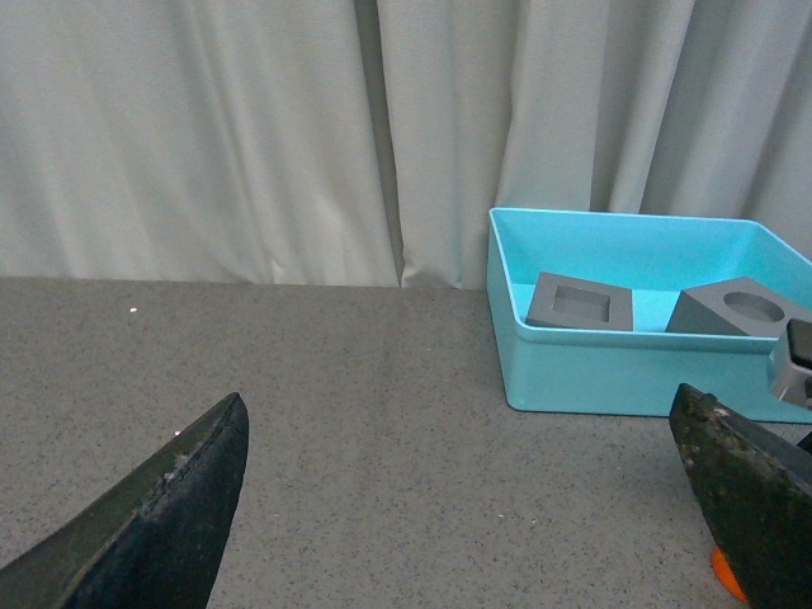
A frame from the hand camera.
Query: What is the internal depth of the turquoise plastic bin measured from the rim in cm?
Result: 10.1 centimetres.
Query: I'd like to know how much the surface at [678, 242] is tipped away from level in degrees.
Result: 87 degrees.
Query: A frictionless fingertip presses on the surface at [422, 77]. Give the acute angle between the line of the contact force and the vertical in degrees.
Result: 88 degrees.
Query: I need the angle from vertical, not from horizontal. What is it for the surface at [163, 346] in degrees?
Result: 90 degrees.
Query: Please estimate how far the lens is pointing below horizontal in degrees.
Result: 33 degrees.
